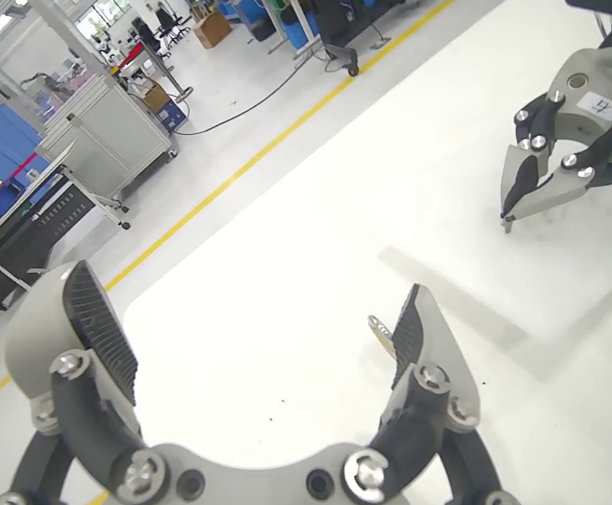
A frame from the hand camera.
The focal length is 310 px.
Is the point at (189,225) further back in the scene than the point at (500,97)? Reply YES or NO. YES
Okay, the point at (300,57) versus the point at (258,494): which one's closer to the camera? the point at (258,494)
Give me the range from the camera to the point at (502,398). 25.6 cm
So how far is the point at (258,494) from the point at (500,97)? 54.5 cm
